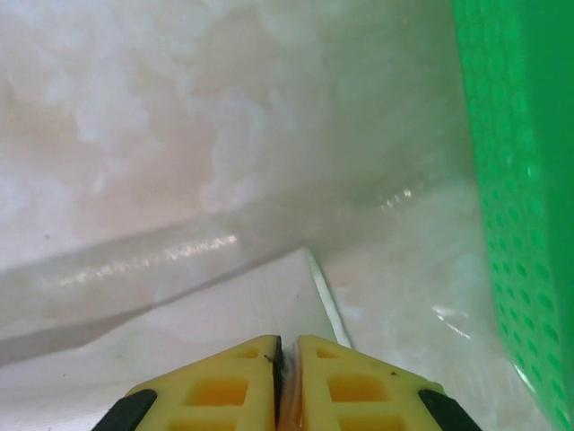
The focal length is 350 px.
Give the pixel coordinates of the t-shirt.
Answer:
(178, 337)

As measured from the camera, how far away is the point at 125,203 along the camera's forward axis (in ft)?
0.447

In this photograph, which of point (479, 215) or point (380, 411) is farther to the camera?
point (479, 215)

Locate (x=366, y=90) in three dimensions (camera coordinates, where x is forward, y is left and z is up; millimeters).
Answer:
(127, -29, 47)

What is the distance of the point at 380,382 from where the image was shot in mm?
68

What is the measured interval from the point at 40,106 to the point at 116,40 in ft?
0.126

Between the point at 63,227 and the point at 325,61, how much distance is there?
0.392ft

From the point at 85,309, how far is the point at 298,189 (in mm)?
99

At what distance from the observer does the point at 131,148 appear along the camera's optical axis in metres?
0.133

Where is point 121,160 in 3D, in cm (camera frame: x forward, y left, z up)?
(13.4, 6.3, 2.3)

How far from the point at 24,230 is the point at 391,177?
14.5cm

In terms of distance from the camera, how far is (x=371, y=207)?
0.133m

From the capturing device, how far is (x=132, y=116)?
132mm

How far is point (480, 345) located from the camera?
0.453 feet

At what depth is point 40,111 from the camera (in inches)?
5.24

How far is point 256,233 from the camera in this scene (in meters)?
0.136
